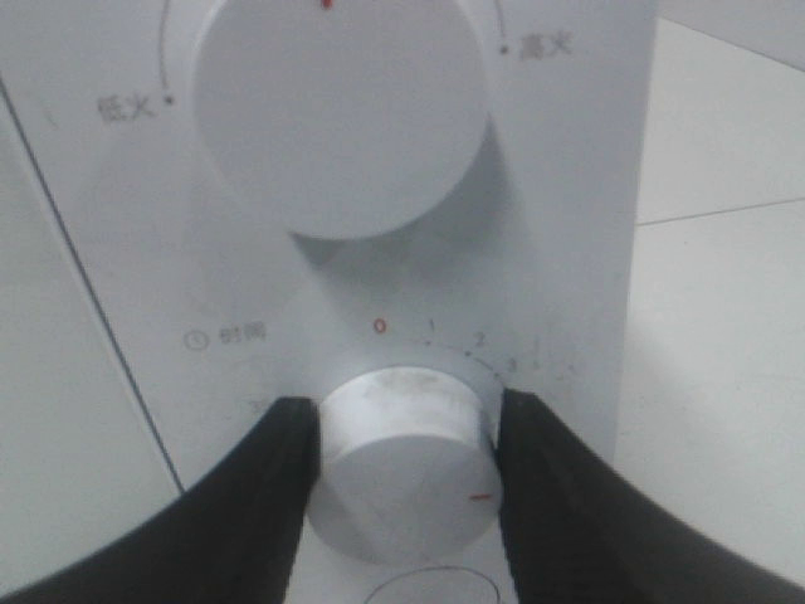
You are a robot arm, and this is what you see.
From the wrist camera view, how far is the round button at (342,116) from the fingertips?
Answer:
About 6.7cm
